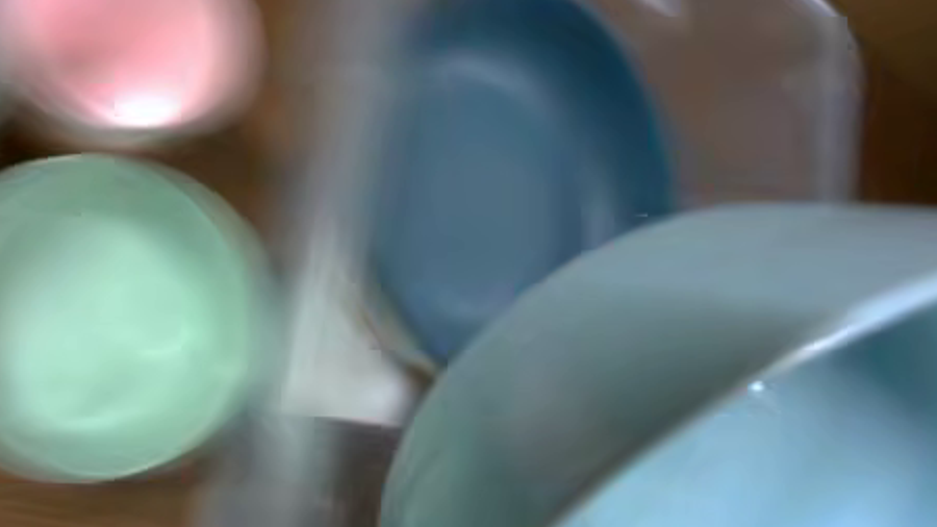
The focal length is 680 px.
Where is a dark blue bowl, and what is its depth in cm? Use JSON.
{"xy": [521, 176], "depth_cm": 38.2}
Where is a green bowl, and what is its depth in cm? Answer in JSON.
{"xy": [86, 259], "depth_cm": 28.6}
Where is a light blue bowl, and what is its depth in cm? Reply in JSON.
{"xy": [717, 503], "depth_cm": 11.8}
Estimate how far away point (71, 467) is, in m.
0.272
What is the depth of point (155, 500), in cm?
29.4
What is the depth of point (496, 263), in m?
0.376
